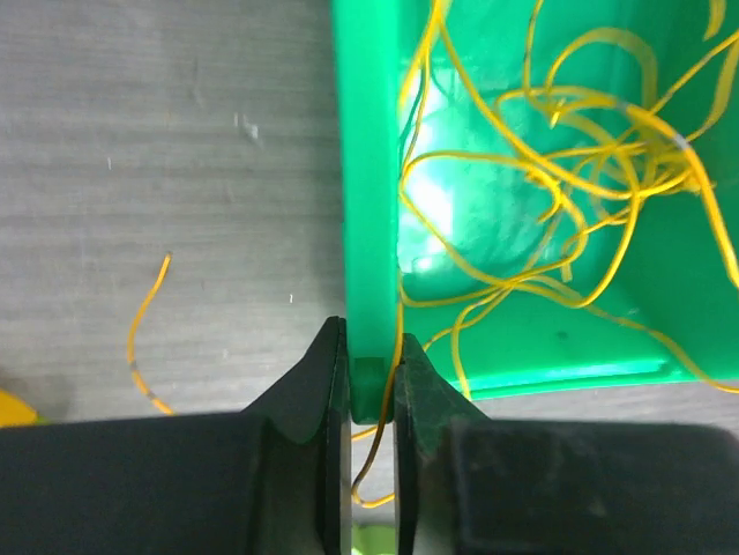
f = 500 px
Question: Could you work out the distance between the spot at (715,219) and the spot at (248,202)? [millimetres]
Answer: ~149 millimetres

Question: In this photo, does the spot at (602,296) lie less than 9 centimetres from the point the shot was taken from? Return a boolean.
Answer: False

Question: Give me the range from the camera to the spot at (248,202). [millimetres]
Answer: ~170 millimetres

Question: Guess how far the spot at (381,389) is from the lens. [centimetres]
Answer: ~11.2 centimetres

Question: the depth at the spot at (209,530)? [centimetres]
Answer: ~3.1 centimetres

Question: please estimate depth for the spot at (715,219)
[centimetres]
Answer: ~14.9 centimetres

